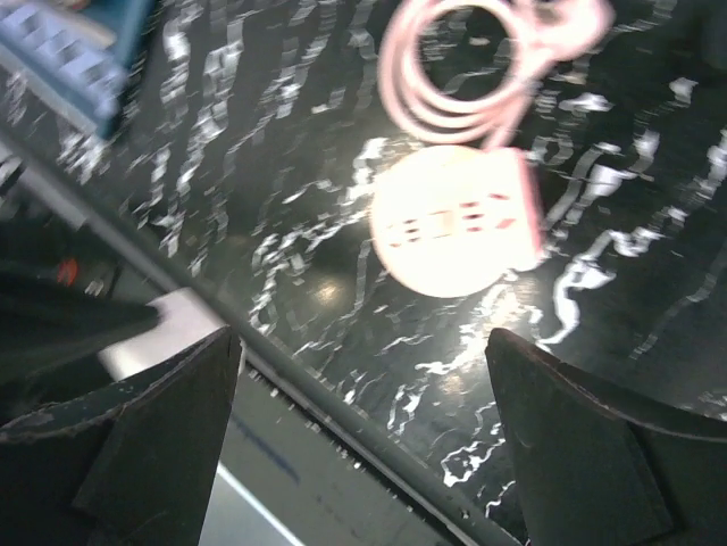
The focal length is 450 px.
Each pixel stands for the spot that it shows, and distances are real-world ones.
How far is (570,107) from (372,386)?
252mm

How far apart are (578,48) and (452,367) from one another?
0.738 feet

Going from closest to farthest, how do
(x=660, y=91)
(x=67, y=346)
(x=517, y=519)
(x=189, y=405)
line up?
(x=189, y=405) < (x=67, y=346) < (x=660, y=91) < (x=517, y=519)

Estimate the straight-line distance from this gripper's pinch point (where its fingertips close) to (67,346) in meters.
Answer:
0.151

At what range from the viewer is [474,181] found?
0.734 ft

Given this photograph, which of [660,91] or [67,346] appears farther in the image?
[660,91]

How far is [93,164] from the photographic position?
0.462 metres

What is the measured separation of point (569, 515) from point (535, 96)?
0.863ft

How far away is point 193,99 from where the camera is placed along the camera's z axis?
1.295 feet

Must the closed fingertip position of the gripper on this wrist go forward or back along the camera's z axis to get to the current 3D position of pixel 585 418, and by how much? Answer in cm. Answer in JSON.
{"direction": "back", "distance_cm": 6.7}

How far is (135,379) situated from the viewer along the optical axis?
0.323ft

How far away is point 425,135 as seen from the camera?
12.32 inches

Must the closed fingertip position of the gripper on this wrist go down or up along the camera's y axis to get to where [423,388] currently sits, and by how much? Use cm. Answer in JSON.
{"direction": "down", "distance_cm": 6.8}

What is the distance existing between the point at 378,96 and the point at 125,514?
307 millimetres

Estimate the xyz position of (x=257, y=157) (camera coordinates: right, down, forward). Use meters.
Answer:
(-0.094, -0.102, 0.378)

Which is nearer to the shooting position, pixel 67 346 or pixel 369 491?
pixel 67 346

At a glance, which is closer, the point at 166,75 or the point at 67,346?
the point at 67,346

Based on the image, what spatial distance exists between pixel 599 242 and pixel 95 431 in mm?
291

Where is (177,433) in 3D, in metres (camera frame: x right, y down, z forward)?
(-0.043, 0.035, 0.099)

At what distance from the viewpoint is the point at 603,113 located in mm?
270

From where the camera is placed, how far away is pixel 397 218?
302 mm

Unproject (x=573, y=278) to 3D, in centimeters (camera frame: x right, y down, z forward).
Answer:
(13.6, 0.0, 29.4)

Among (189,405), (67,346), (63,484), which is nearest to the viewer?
(63,484)

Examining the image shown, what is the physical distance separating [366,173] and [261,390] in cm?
22.6

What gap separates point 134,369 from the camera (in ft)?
0.753

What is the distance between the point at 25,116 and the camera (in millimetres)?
494

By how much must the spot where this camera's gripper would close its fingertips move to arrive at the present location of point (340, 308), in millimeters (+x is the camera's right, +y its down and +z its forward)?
(-21, 6, 222)
